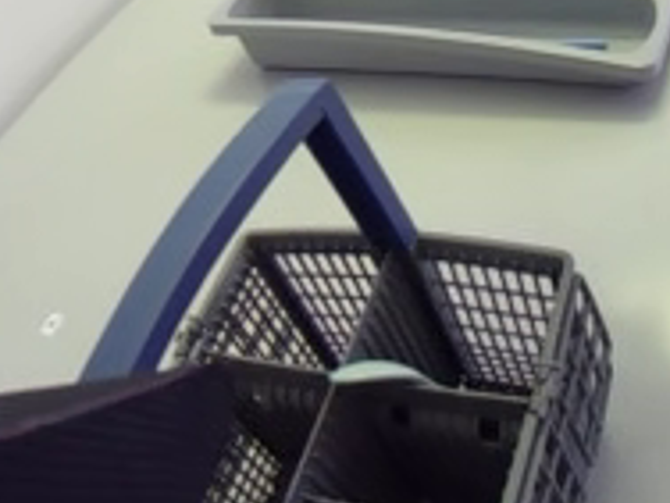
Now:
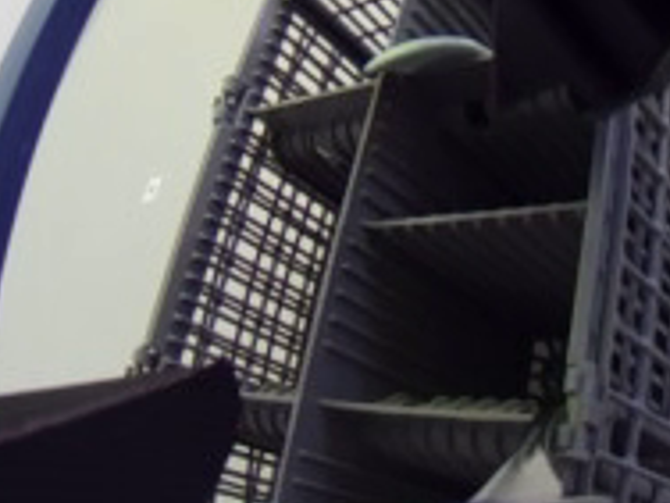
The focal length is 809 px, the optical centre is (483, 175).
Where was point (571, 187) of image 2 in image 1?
[457, 477]
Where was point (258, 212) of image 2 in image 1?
hidden
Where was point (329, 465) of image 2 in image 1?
out of view
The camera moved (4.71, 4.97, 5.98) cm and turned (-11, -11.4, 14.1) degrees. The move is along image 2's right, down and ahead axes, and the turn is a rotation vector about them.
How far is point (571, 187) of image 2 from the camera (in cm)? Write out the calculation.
Match in image 1: (457, 477)
Lens distortion: too large to triangulate
Depth by eye ≈ 26.9 cm
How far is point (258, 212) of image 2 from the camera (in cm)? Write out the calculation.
Match in image 1: hidden, so can't triangulate
Depth by eye ≈ 28.3 cm
